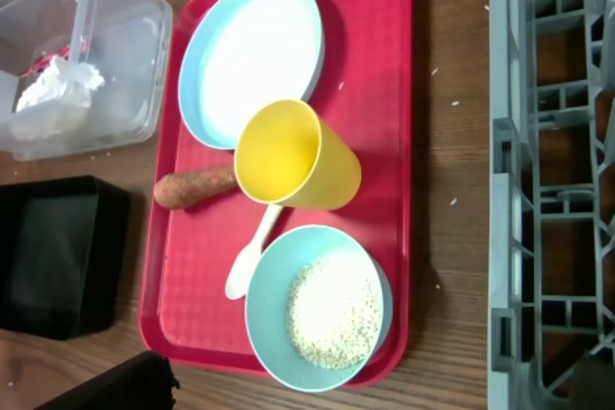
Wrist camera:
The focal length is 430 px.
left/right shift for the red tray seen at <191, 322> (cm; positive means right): -17.7
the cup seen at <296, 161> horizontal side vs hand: left
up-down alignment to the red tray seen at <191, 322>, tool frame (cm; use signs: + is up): -19.8
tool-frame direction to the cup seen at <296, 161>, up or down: down
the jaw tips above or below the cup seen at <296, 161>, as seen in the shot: below
